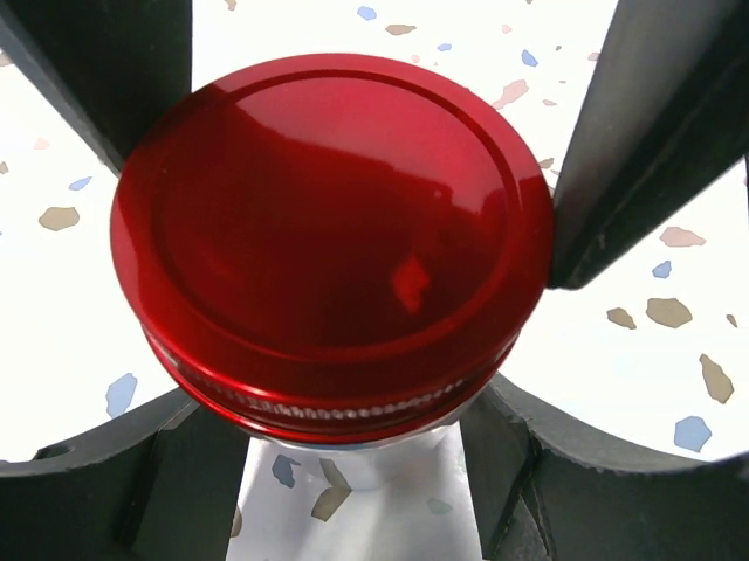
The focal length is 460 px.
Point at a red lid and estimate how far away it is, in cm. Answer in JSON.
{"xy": [331, 219], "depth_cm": 6.1}
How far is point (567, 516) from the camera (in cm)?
6.2
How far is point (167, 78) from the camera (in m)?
0.072
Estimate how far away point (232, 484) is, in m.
0.118
